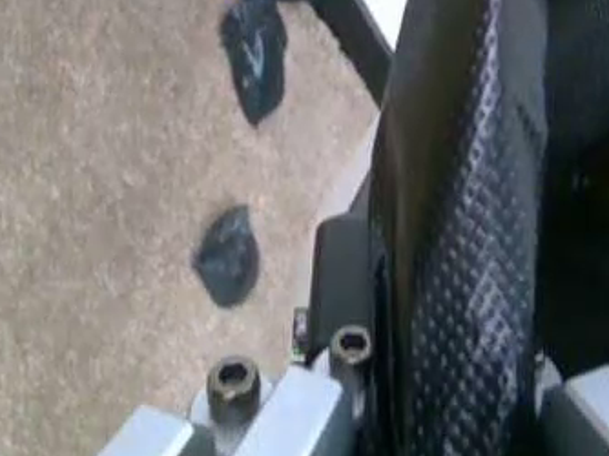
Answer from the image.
What's the z-distance of the spot at column 281, row 44 from the camera, in inches? -> 21.2 inches
depth of the spot at column 438, row 245
Measure in inches. -> 3.3 inches
Which one is closer up, the spot at column 197, row 342 or the spot at column 35, row 352? -> the spot at column 35, row 352
